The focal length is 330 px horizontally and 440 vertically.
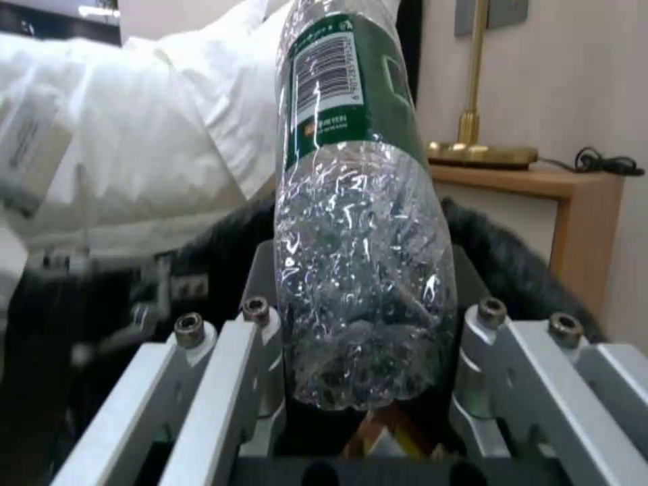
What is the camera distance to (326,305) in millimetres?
88

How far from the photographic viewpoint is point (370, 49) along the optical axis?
0.408ft

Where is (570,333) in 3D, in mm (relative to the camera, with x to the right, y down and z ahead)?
(57, 16, 76)

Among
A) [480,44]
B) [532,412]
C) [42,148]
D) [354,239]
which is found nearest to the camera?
[532,412]

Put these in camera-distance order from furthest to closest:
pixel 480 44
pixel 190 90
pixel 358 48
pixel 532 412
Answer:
pixel 480 44 > pixel 190 90 > pixel 358 48 > pixel 532 412

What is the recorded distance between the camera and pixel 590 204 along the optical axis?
438mm

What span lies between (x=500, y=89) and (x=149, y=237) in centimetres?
80.1

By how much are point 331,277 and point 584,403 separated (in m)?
0.056

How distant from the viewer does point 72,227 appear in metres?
0.415

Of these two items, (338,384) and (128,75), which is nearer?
(338,384)

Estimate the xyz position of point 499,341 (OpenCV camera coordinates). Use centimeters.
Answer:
(4.2, 1.8, 8.0)

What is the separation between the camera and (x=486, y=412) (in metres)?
0.088

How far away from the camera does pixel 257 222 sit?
9.51 inches

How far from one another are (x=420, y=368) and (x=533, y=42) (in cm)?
86.4

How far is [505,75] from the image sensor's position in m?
0.781

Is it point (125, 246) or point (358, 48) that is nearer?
point (358, 48)

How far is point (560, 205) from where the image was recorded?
0.389 metres

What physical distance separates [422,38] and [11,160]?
0.928 meters

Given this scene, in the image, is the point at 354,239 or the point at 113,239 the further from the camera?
the point at 113,239

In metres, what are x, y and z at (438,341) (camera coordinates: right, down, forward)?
(0.031, 0.020, 0.090)

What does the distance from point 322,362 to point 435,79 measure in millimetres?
955

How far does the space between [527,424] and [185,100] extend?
53.7 centimetres

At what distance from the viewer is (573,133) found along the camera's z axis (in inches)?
27.17
